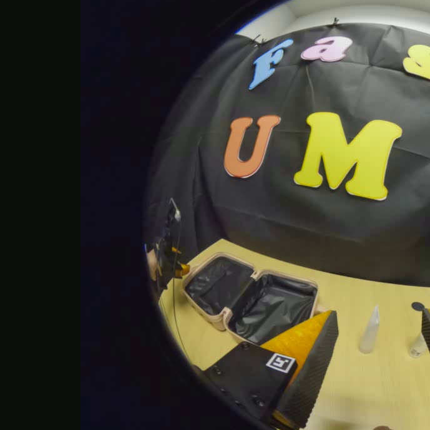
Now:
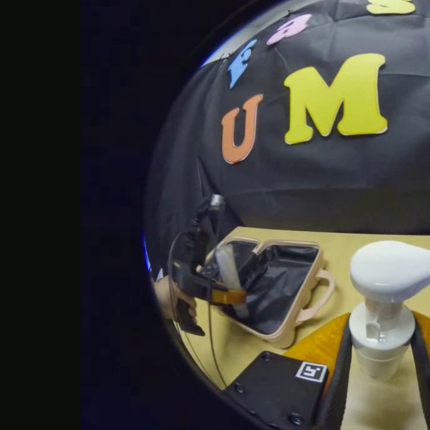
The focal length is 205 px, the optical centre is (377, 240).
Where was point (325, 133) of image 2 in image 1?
[333, 186]
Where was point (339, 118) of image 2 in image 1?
[349, 178]
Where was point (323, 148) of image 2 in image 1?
[328, 198]
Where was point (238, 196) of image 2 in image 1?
[231, 212]
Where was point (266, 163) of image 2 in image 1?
[269, 193]
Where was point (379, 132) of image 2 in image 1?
[379, 199]
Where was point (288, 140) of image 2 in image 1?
[296, 180]
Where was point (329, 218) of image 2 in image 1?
[315, 259]
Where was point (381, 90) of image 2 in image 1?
[390, 162]
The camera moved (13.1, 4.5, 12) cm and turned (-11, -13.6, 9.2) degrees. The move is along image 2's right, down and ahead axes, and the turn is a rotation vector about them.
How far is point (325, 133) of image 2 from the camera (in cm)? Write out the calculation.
In image 1: (333, 186)
Lens distortion: too large to triangulate
Estimated depth ≈ 58.6 cm
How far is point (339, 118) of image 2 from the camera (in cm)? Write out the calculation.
In image 1: (349, 178)
Lens distortion: too large to triangulate
Estimated depth ≈ 55.2 cm
